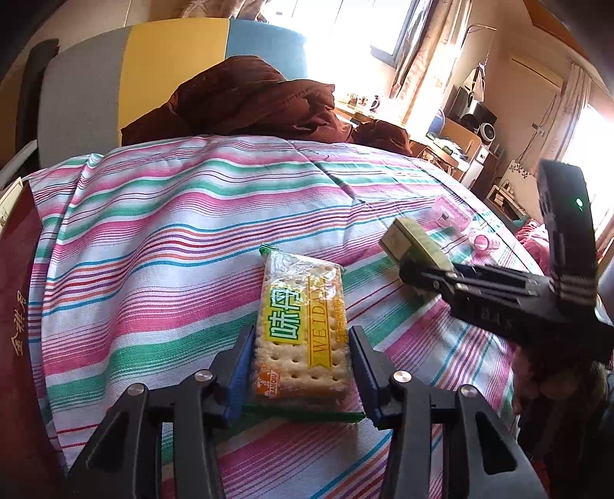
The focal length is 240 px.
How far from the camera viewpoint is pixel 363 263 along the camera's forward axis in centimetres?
19.3

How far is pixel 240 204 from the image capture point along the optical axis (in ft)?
0.676

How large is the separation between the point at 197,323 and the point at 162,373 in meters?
0.035

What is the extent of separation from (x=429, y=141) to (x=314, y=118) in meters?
1.088

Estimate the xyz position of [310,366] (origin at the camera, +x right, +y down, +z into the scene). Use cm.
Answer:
(0.4, 4.4, 9.9)

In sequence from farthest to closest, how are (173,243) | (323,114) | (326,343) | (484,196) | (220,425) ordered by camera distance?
(484,196), (323,114), (173,243), (326,343), (220,425)

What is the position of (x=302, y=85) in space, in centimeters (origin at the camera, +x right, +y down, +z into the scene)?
(0.2, -28.5, 28.7)

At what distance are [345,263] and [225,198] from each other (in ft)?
0.408

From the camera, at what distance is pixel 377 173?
367mm

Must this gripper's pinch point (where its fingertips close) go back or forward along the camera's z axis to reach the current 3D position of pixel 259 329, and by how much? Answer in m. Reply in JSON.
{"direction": "back", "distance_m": 0.022}

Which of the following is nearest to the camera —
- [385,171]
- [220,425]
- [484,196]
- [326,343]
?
[220,425]

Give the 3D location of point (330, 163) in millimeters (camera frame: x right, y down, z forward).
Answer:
(44, -162, 337)

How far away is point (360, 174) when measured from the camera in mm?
342

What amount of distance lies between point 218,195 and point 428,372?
22.4 cm

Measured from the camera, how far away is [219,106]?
0.973 ft

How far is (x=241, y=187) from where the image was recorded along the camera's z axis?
0.741 feet

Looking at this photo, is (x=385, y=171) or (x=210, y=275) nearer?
(x=210, y=275)

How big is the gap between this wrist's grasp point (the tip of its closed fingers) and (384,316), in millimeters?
64

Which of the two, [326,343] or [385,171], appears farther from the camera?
[385,171]

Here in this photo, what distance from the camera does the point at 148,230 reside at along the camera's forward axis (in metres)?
0.143

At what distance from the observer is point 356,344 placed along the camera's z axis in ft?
0.328

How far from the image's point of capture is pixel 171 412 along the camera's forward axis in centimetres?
6.1

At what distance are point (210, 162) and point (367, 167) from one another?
266mm

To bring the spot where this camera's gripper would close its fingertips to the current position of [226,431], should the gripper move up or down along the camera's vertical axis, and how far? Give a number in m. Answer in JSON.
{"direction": "down", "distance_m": 0.039}

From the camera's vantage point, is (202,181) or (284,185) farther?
(284,185)

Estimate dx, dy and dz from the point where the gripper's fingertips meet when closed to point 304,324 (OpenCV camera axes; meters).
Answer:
(0.001, -0.007, -0.016)

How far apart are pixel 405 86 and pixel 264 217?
1.673 m
